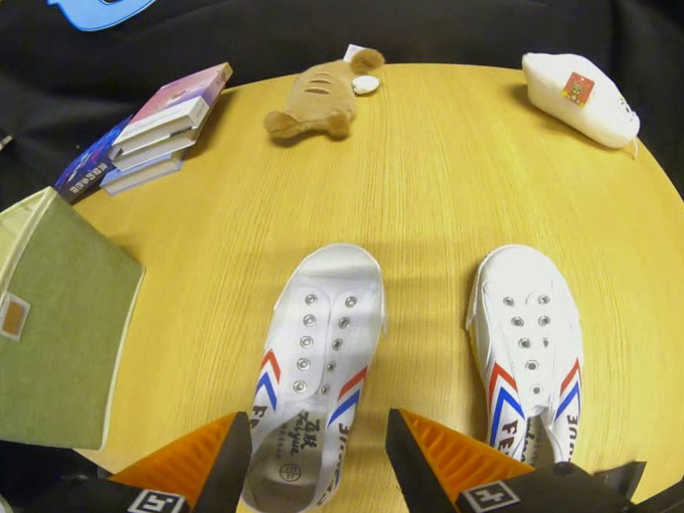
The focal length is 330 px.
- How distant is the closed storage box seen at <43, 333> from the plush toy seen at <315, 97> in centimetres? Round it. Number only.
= 44
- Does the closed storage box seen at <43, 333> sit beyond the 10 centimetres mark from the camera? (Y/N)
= Y
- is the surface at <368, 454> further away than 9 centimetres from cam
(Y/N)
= Y
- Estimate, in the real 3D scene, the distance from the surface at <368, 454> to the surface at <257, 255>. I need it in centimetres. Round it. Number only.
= 24
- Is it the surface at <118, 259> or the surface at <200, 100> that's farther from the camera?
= surface at <200, 100>
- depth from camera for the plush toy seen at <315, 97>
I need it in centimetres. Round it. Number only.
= 39
